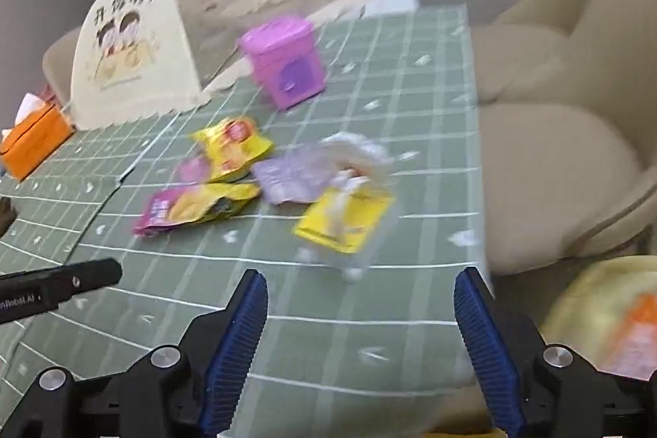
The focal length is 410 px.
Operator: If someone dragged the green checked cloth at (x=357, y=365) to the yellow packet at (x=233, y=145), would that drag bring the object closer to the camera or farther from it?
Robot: farther
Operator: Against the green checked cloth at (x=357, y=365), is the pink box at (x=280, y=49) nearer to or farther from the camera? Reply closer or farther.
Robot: farther
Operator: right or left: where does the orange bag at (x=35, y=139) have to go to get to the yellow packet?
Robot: right
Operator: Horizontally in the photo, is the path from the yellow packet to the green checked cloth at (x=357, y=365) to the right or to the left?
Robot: right
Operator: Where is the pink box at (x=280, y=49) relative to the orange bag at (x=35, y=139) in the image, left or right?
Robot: right
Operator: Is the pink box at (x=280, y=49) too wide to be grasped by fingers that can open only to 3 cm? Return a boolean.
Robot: true
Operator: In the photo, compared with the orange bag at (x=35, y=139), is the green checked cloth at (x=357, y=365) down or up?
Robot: down
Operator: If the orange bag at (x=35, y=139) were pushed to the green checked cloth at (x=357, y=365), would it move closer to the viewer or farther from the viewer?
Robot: closer
